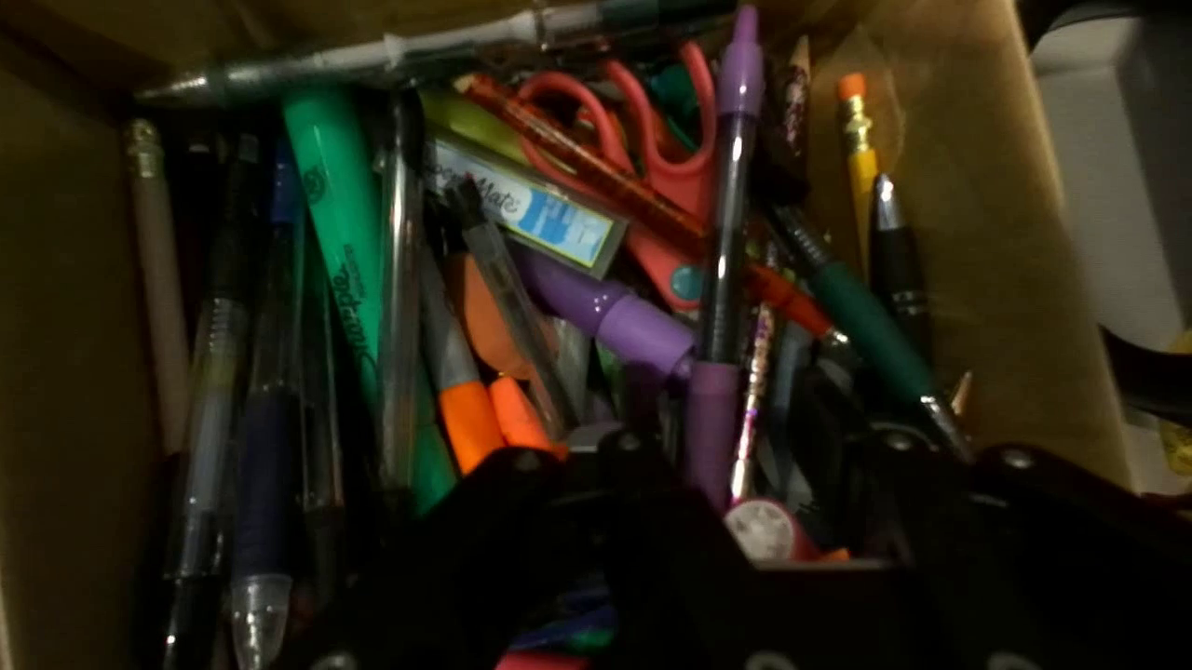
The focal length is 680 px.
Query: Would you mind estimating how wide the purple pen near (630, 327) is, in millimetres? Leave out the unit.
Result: 15
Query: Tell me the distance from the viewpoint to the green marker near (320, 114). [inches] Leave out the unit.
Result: 6.6
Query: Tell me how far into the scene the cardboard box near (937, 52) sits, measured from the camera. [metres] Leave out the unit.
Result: 0.161
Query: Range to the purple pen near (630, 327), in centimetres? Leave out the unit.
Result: 17.0
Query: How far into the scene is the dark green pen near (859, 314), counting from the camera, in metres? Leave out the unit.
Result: 0.162
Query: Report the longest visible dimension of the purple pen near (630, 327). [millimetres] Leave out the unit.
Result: 56
